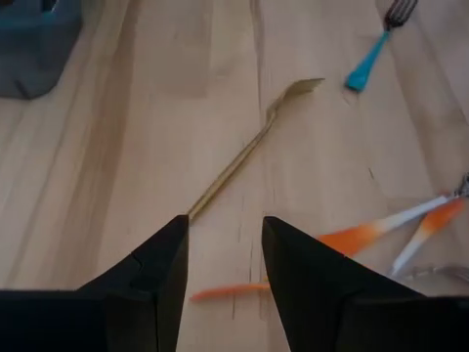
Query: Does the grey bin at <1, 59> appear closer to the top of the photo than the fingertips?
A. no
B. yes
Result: B
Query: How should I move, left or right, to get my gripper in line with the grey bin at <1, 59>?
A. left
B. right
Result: A
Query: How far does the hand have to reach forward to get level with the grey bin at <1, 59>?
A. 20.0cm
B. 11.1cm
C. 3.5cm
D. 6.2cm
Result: A
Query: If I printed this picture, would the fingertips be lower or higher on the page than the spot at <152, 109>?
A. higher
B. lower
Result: B
